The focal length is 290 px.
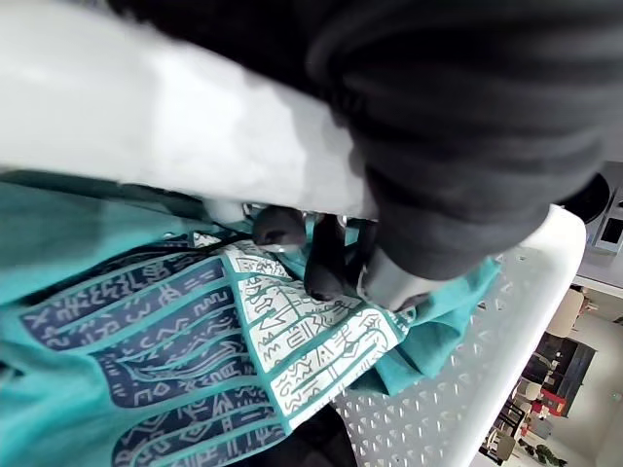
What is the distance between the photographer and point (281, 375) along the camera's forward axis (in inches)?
5.09

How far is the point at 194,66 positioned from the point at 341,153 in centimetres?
3.1

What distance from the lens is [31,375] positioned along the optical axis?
94 mm

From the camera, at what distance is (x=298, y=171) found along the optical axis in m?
0.06

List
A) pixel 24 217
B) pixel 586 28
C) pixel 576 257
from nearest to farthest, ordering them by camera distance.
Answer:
pixel 586 28, pixel 24 217, pixel 576 257

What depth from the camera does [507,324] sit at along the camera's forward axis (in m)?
0.16

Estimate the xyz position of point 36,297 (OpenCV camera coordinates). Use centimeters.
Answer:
(-9.1, 1.7, 9.5)

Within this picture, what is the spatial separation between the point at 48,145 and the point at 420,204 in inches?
2.53

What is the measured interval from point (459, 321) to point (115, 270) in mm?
156

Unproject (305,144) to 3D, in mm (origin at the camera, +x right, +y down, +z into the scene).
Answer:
(-3, -21, 62)

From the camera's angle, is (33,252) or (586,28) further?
(33,252)

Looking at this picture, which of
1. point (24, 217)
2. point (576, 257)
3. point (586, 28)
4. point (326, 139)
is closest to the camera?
point (586, 28)

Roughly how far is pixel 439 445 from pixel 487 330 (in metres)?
0.09

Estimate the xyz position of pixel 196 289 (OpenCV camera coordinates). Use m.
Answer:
(-0.048, 0.017, 0.115)

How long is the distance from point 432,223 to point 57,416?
134 mm

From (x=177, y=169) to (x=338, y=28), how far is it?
0.04 m

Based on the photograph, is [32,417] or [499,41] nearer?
[499,41]

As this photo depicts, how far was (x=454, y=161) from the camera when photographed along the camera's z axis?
0.05 m

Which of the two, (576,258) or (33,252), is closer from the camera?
(33,252)

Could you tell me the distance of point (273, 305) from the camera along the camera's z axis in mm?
129

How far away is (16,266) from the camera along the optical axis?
8.7 centimetres

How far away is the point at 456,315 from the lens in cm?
15.1

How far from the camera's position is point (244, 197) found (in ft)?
0.22
